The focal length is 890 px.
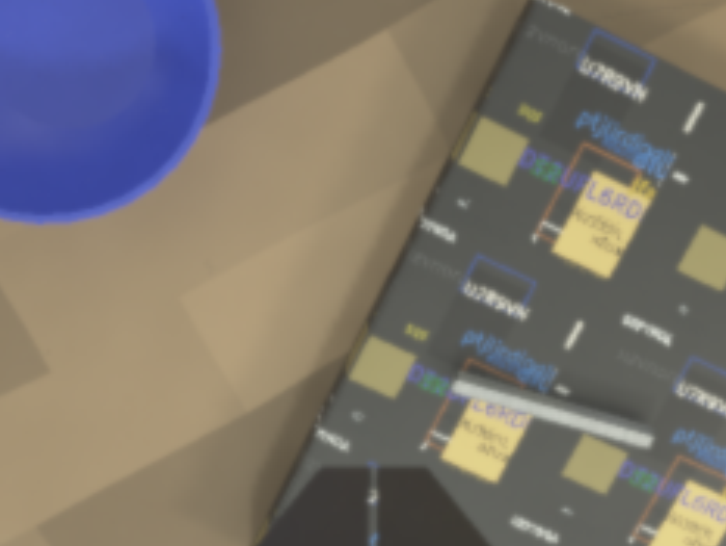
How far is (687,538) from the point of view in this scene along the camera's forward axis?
1.110 feet

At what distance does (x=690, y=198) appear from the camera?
11.88 inches

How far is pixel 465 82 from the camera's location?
1.024 ft

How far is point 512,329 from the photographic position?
12.45 inches

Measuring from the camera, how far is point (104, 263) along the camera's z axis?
33.4 cm

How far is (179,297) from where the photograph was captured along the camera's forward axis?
0.337 meters
